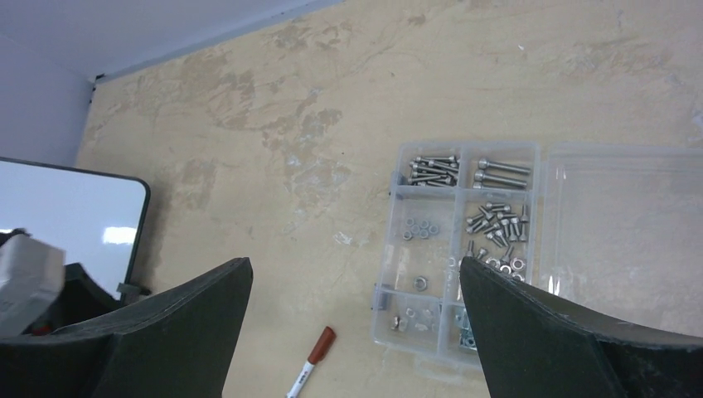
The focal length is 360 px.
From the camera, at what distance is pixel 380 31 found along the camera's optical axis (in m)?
0.47

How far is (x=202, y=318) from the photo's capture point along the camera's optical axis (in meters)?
0.10

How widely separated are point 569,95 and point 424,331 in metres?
0.27

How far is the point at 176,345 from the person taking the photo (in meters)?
0.08

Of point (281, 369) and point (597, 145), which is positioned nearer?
point (597, 145)

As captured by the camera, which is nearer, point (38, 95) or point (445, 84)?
point (445, 84)

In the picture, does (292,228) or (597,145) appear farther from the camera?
(292,228)

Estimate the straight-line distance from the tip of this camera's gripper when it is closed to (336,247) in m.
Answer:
0.27

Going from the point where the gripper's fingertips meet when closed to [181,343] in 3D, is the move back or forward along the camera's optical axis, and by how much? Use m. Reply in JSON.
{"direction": "back", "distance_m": 0.064}

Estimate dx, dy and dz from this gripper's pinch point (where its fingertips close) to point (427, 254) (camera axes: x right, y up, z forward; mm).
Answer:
(72, -25, 218)

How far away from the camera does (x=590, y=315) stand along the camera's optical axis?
0.09 metres

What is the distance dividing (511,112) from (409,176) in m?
0.12

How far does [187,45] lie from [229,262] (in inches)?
26.23

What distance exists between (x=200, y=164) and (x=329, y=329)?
332 millimetres

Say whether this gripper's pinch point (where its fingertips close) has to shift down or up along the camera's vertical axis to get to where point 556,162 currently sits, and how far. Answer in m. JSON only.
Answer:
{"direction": "up", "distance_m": 0.065}

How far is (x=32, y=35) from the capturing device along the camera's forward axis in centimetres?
67.0

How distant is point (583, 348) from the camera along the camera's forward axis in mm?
64

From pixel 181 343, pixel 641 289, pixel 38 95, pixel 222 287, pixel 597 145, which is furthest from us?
pixel 38 95

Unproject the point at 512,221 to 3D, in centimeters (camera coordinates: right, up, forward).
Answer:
(14.5, -1.6, 33.6)

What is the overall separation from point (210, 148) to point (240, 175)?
0.09 meters

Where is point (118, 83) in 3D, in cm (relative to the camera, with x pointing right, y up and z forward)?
(-48.8, 24.5, 72.2)

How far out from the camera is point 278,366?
1.337ft

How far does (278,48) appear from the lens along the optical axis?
0.54m

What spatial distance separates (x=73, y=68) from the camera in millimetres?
764

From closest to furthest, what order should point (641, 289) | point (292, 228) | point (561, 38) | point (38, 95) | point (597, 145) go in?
point (641, 289), point (597, 145), point (561, 38), point (292, 228), point (38, 95)

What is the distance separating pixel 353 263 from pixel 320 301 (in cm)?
5.8

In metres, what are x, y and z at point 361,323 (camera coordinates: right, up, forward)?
(0.003, -0.126, 0.380)
